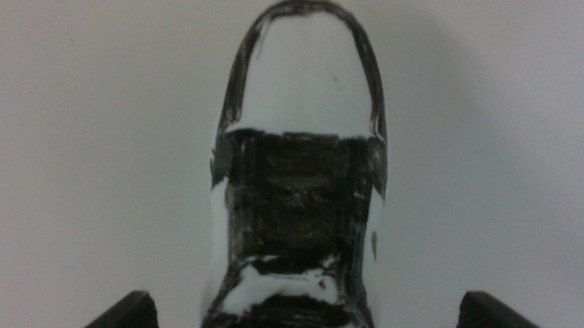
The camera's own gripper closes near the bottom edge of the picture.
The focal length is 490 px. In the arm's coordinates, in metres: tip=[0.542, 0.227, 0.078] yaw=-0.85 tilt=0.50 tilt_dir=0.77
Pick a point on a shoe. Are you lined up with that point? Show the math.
Shoe: pixel (300, 206)
Going straight down, the gripper lands at: (310, 324)
Error right in the picture ≈ -0.003 m
Error up in the picture ≈ 0.027 m
Picture right, in the arm's axes = (cos(yaw), sin(yaw)) = (cos(-0.85), sin(-0.85)) = (0.660, -0.751)
Picture up, in the arm's axes = (-sin(yaw), cos(yaw)) = (0.751, 0.660)
Move = error right · picture right + error up · picture up = -0.003 · (0.660, -0.751) + 0.027 · (0.751, 0.660) = (0.018, 0.020) m
Target = tip + move = (0.542, 0.227) + (0.018, 0.020) = (0.560, 0.247) m
Distance to move = √(0.018² + 0.020²) = 0.027 m
Lined up (within 0.02 m)? 0.027 ≥ 0.02, so no
